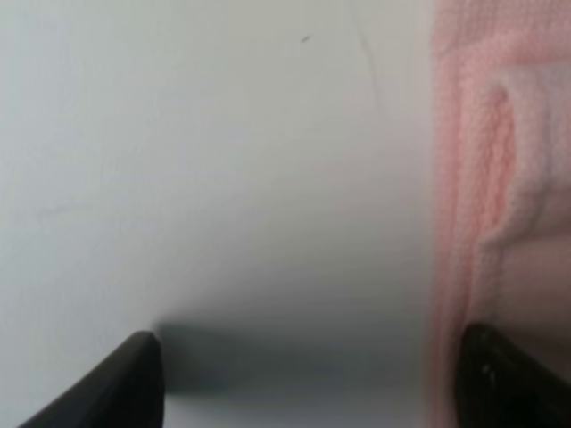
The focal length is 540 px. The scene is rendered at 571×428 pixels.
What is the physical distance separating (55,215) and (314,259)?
0.053 meters

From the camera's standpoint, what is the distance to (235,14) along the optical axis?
97 mm

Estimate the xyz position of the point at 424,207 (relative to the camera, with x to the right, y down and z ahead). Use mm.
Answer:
(28, -1, 109)

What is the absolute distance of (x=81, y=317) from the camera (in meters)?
0.116

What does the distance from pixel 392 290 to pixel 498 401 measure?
30 millimetres

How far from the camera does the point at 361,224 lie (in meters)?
0.110

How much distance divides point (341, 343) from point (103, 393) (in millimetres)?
54

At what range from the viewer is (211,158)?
4.15 inches

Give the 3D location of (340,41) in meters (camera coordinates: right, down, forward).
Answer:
(0.010, -0.031, 0.099)

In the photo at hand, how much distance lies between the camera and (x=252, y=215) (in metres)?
0.109

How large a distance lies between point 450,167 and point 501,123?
0.040 feet

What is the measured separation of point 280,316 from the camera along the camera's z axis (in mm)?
117

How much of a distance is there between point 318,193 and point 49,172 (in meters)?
0.053

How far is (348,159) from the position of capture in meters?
0.106

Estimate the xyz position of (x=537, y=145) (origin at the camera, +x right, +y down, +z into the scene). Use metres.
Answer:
(0.046, -0.012, 0.100)

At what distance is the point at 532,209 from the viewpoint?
10.4cm

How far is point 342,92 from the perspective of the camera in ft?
0.334

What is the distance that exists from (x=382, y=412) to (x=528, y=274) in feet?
0.148
